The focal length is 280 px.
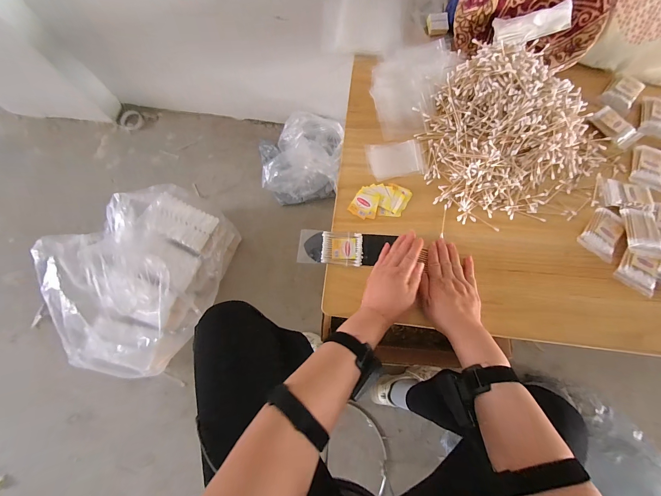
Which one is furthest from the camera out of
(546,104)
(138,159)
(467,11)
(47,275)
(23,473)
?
(138,159)

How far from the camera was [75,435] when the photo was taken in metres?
0.94

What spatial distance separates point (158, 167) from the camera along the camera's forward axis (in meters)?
1.18

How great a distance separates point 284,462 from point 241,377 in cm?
28.7

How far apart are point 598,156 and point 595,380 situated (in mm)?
859

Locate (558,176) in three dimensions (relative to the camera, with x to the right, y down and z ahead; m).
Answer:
(0.441, -0.139, 0.542)

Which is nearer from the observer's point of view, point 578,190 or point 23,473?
point 578,190

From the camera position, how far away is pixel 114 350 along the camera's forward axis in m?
0.73

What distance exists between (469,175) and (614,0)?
1.462 ft

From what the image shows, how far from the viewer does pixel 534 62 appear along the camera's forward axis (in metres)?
0.52

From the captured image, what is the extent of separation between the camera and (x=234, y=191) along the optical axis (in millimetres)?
1119

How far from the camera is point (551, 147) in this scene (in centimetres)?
52.7

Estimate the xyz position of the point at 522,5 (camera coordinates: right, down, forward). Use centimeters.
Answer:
(38.8, -49.0, 56.5)

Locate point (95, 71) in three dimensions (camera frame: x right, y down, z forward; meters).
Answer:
(-0.930, -0.697, 1.107)

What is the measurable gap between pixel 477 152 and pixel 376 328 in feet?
1.31

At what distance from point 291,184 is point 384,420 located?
0.85 m

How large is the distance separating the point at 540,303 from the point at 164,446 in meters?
1.04

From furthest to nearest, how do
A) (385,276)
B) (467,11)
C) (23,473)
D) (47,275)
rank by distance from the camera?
(23,473)
(47,275)
(467,11)
(385,276)

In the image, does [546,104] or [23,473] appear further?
[23,473]

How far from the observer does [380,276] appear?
463 mm

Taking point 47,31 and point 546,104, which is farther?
point 47,31

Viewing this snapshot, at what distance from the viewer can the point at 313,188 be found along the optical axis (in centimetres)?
102.9

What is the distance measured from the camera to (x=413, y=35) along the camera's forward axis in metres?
0.63
